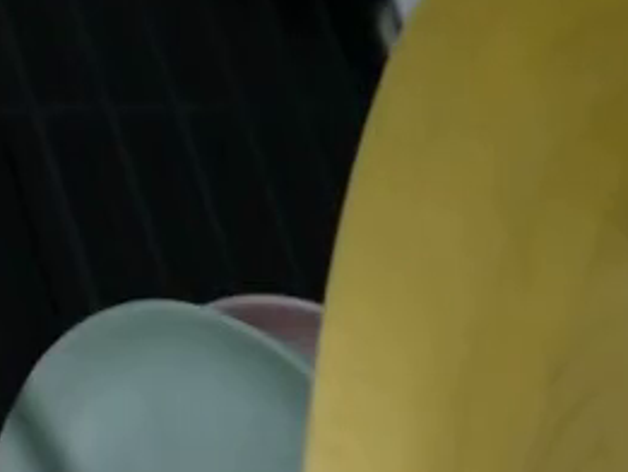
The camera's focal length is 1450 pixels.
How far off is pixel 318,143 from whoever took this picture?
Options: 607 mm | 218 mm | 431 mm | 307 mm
607 mm

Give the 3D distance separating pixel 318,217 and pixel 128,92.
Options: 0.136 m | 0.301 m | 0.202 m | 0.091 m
0.091 m

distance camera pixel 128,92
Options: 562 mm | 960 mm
562 mm

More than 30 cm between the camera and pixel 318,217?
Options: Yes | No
Yes

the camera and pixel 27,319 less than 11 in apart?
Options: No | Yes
No

